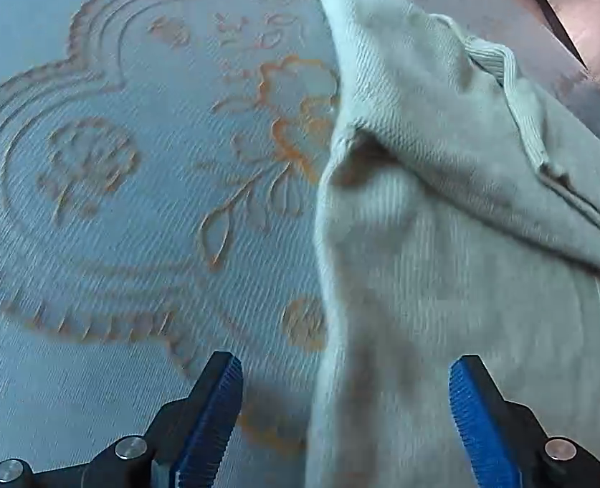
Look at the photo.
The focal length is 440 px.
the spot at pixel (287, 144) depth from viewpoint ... 16.6 centimeters
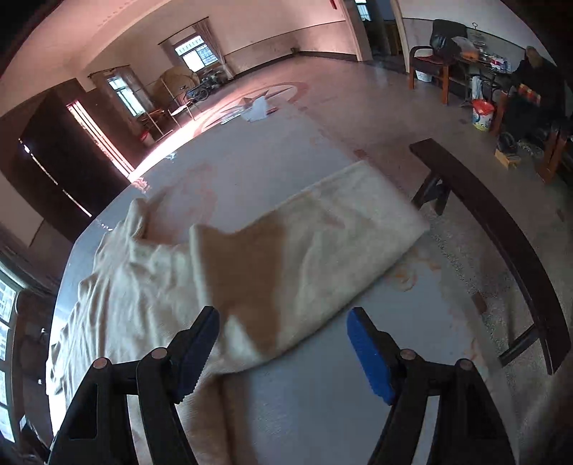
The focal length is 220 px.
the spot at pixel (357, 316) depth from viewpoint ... 9.3 centimeters
